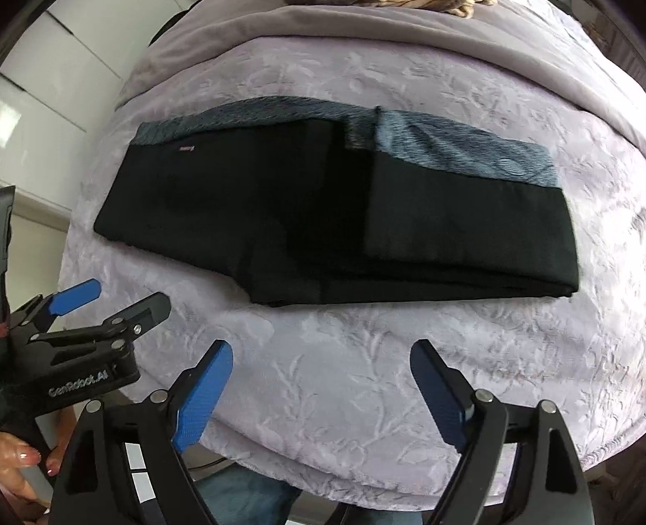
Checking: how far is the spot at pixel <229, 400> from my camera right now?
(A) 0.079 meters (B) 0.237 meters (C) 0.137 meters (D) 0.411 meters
(B) 0.237 meters
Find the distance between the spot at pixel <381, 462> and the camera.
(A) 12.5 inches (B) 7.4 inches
(B) 7.4 inches
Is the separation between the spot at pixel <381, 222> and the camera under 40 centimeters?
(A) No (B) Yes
(B) Yes
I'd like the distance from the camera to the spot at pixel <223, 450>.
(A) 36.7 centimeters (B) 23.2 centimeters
(B) 23.2 centimeters
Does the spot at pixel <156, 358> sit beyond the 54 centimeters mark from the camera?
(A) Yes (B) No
(B) No
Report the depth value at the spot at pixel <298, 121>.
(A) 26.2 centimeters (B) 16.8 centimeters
(A) 26.2 centimeters
